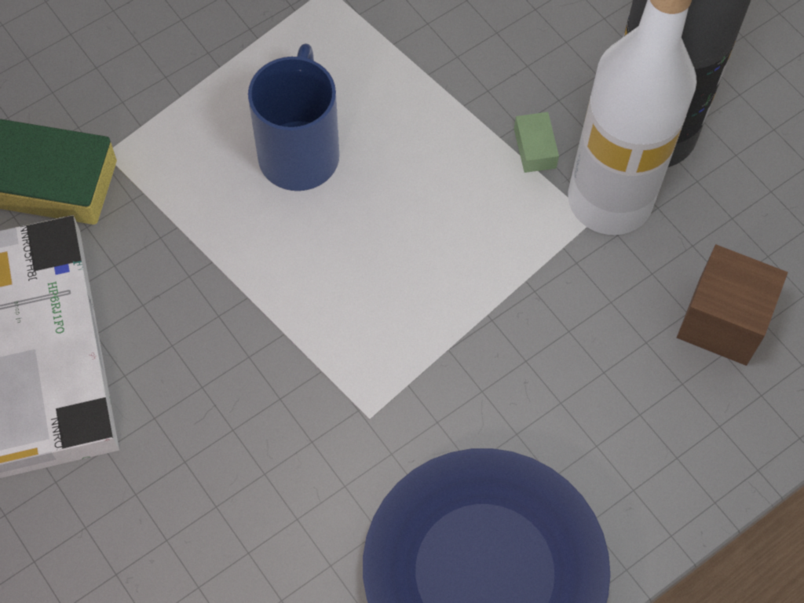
So how far is the mug @ (x=294, y=105) from the block @ (x=536, y=142)? Answer in a sentence. The block @ (x=536, y=142) lies at a distance from the mug @ (x=294, y=105) of about 21.6 cm.
How far into the scene is the mug @ (x=294, y=105), counting from the camera? Answer in a sentence. The depth of the mug @ (x=294, y=105) is 123.5 cm.
Along the viewing direction, how far away is the block @ (x=536, y=142)? Answer in a sentence. From where the picture was taken, the block @ (x=536, y=142) is about 123.2 cm away.
Compute the depth of the spot at (x=494, y=559) in camera coordinates. Answer in a sentence. Seen from the camera, the spot at (x=494, y=559) lies at a depth of 109.2 cm.
Could you estimate how far the spot at (x=747, y=308) is from the camera? Answer in a sentence. Relative to the camera, the spot at (x=747, y=308) sits at a depth of 112.2 cm.
What's the depth of the spot at (x=737, y=28) in this frame? Answer in a sentence. The spot at (x=737, y=28) has a depth from the camera of 108.7 cm.
